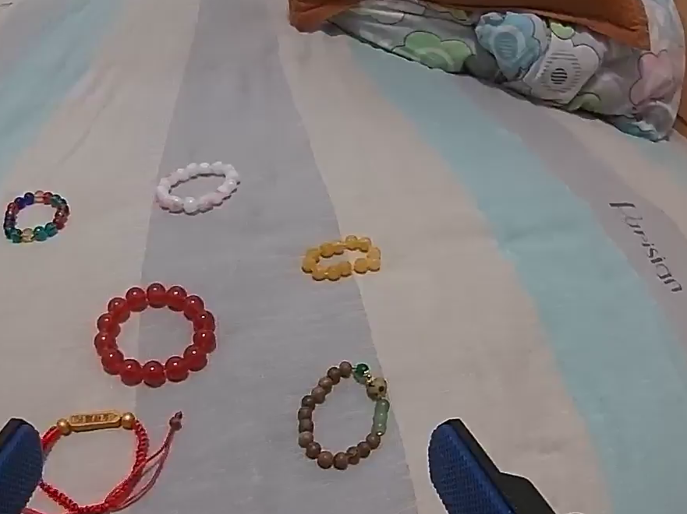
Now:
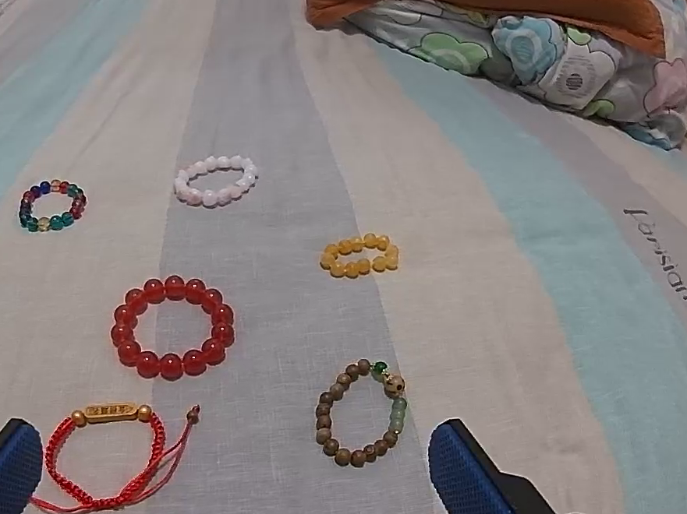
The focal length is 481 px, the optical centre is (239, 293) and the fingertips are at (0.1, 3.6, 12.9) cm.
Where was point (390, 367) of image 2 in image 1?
[371, 368]
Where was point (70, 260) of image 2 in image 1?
[54, 271]
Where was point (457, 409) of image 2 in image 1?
[446, 409]
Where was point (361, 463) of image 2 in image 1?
[344, 466]
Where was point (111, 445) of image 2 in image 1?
[95, 452]
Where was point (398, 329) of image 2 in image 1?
[379, 330]
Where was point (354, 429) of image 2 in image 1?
[336, 432]
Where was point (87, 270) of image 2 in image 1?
[71, 280]
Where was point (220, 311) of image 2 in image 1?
[201, 318]
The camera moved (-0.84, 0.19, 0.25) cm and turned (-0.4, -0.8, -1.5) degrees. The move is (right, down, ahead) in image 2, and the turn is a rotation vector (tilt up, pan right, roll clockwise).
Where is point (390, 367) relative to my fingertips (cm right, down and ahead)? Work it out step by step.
Same point in image 1: (371, 368)
Lens distortion: too large to triangulate
Estimated depth ≈ 28.2 cm
Right of the camera ≈ 9.2 cm
Down from the camera ≈ 4.5 cm
From the fingertips = (right, down, depth) - fingertips = (9.2, 4.5, 28.2) - (0.1, 3.6, 12.9) = (9.1, 0.9, 15.3) cm
Between the fingers? no
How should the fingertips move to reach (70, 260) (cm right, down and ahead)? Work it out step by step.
Same point in image 1: (54, 271)
Lens distortion: small
Without the rotation = (54, 271) rotated by (0.4, 0.8, 1.5) degrees = (62, 263)
Disparity in x = 62 - 70 = -8 px, too small to triangulate
Estimated depth ≈ 32.9 cm
Right of the camera ≈ -12.1 cm
Down from the camera ≈ -2.4 cm
From the fingertips = (right, down, depth) - fingertips = (-12.1, -2.4, 32.9) - (0.1, 3.6, 12.9) = (-12.2, -6.0, 20.0) cm
Between the fingers? no
